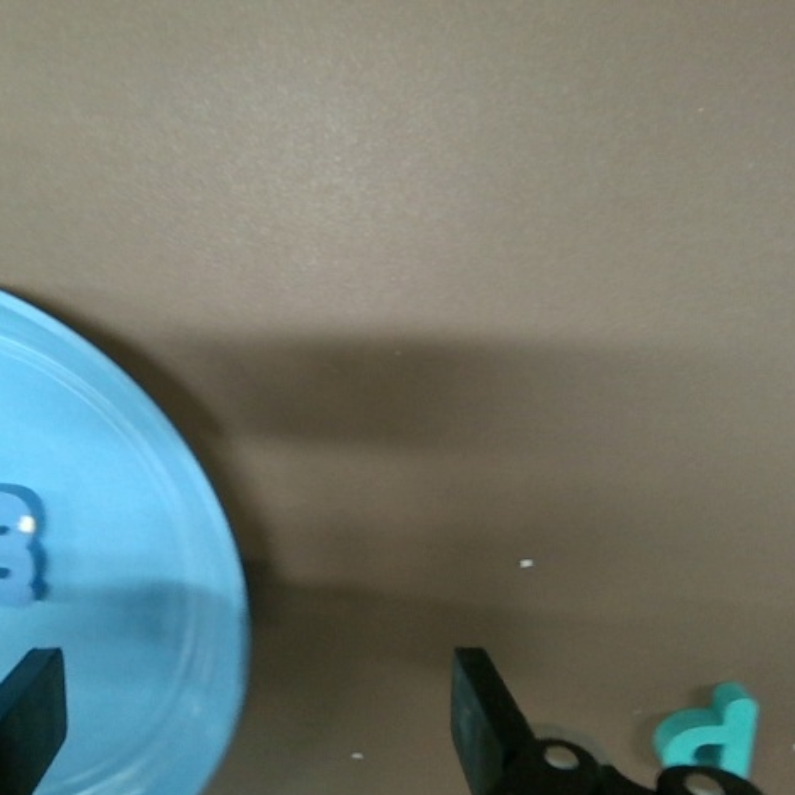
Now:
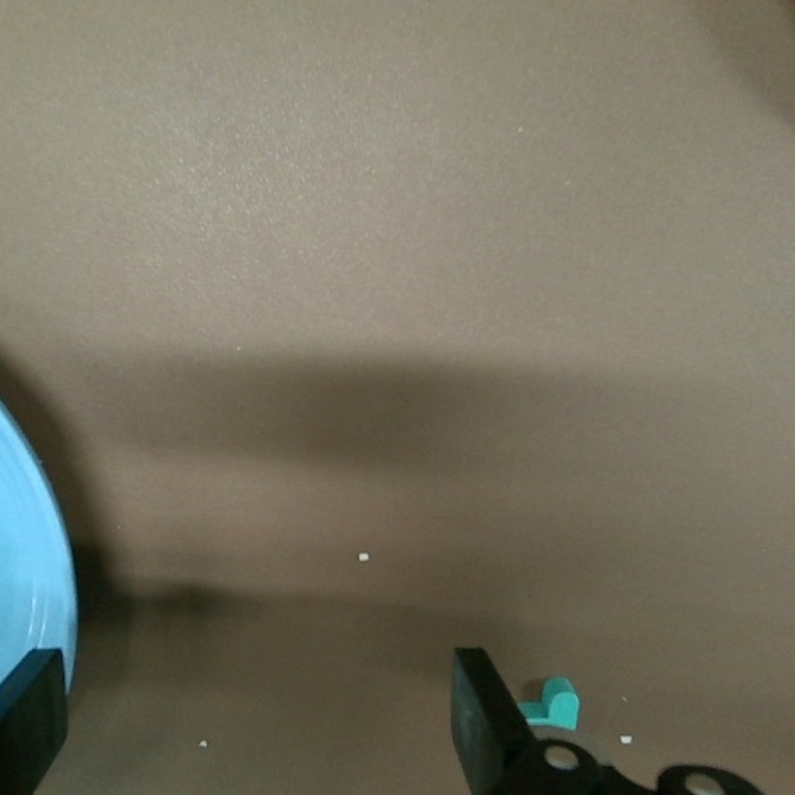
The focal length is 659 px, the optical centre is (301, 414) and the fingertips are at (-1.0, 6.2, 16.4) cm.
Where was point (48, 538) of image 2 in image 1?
[202, 551]
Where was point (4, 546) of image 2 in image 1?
[155, 562]
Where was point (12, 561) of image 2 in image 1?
[164, 577]
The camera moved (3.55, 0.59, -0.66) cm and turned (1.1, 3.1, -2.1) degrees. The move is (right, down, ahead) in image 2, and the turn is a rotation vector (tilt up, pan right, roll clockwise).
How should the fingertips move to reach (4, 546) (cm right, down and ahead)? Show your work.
Match in image 1: (155, 562)
Lens distortion: small
Without the rotation = (155, 562) rotated by (-1.1, -3.1, 2.1) degrees = (111, 571)
Shift in x = 111 - 4 = 107 px
Pixels from centre = 111 - 301 = -190 px
Depth = (focal length * move right - pixels from centre * move ahead) / shift = (659 * 3.55 - (-190) * (-0.66)) / 107 = (2339.45 - 125.4) / 107 = 2214.05 / 107 = 20.7 cm
Right of the camera = (x - centre x) * depth / focal length = (4 - 301) * 20.7 / 659 = -9.3 cm
Down from the camera = (y - centre y) * depth / focal length = (546 - 414) * 20.7 / 659 = 4.1 cm
From the fingertips = (right, down, depth) - fingertips = (-9.3, 4.1, 20.7) - (-1.0, 6.2, 16.4) = (-8.3, -2.1, 4.3) cm
Between the fingers? no
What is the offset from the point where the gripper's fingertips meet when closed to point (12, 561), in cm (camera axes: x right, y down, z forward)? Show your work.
Match in image 1: (164, 577)
Lens distortion: small
Without the rotation = (164, 577) rotated by (-1.1, -3.1, 2.1) degrees = (119, 587)
Shift in x = 119 - 12 = 107 px
Pixels from centre = 119 - 301 = -182 px
Depth = (focal length * move right - pixels from centre * move ahead) / shift = (659 * 3.55 - (-182) * (-0.66)) / 107 = (2339.45 - 120.12) / 107 = 2219.33 / 107 = 20.7 cm
Right of the camera = (x - centre x) * depth / focal length = (12 - 301) * 20.7 / 659 = -9.1 cm
Down from the camera = (y - centre y) * depth / focal length = (561 - 414) * 20.7 / 659 = 4.6 cm
From the fingertips = (right, down, depth) - fingertips = (-9.1, 4.6, 20.7) - (-1.0, 6.2, 16.4) = (-8.1, -1.6, 4.3) cm
Between the fingers? no
